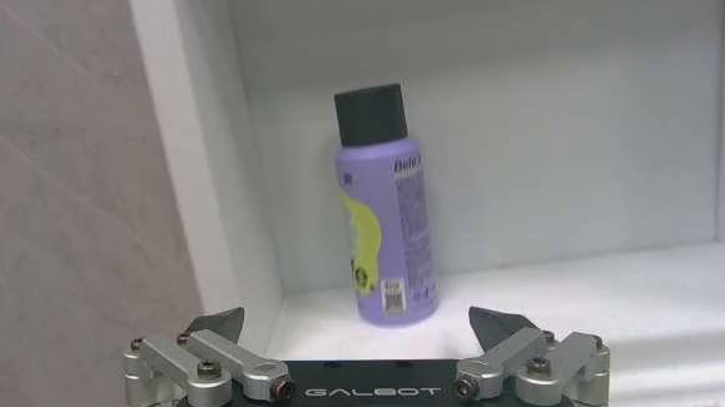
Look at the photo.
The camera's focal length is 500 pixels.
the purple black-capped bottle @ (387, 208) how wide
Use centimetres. Approximately 4.1cm.
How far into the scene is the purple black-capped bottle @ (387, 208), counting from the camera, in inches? 9.6in from the camera.
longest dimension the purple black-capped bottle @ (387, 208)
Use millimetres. My estimate is 122mm.
